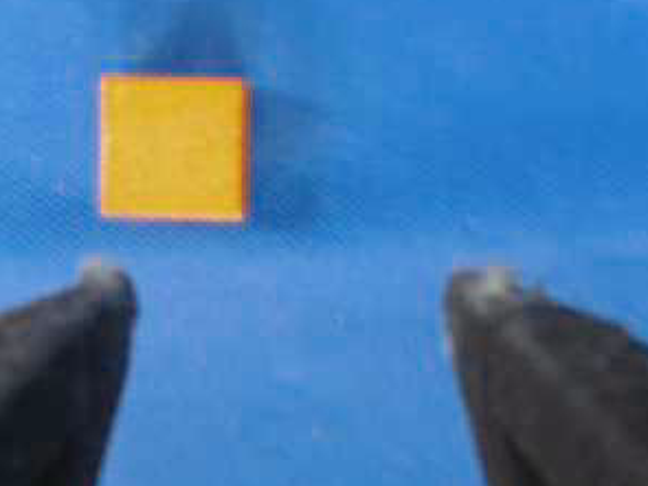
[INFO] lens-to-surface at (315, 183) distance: 27.9 cm
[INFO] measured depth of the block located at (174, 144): 25.4 cm
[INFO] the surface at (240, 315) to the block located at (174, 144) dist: 4.3 cm
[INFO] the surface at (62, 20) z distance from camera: 27.6 cm
